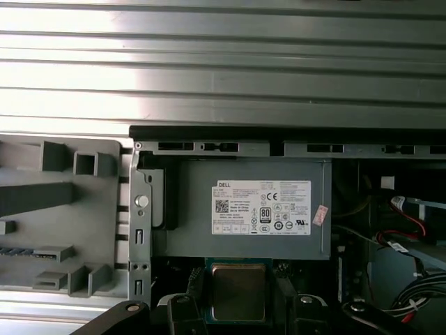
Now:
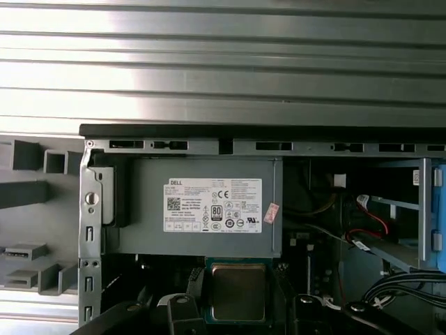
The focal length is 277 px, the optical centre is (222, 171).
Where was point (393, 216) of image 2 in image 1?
[422, 217]
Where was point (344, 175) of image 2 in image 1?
[393, 177]
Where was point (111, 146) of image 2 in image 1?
[160, 148]
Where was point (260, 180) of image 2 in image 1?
[309, 182]
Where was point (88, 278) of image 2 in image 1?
[138, 281]
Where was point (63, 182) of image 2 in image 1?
[89, 183]
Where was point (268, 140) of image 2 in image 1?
[319, 142]
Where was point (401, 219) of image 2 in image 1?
[433, 220]
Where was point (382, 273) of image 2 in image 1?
[415, 274]
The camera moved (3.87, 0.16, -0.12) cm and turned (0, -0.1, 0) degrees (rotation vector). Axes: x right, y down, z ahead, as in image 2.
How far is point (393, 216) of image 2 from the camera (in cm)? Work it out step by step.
Same point in image 1: (422, 217)
Lens distortion: small
With the camera's turn undone = (422, 217) rotated by (0, 0.1, 0) degrees = (423, 217)
Parallax in x = 423 - 393 = 30 px
Pixels from centre = 423 - 222 = 201 px
Depth = (focal length * move right - pixels from centre * move ahead) / parallax = (277 * 3.87 - 201 * (-0.12)) / 30 = (1071.99 - (-24.12)) / 30 = 1096.11 / 30 = 36.5 cm
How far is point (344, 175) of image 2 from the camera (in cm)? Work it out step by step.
Same point in image 1: (393, 177)
Lens distortion: small
With the camera's turn undone = (393, 177) rotated by (0, 0.1, 0) degrees = (394, 177)
Parallax in x = 394 - 344 = 50 px
Pixels from centre = 394 - 222 = 172 px
Depth = (focal length * move right - pixels from centre * move ahead) / parallax = (277 * 3.87 - 172 * (-0.12)) / 50 = (1071.99 - (-20.64)) / 50 = 1092.63 / 50 = 21.9 cm
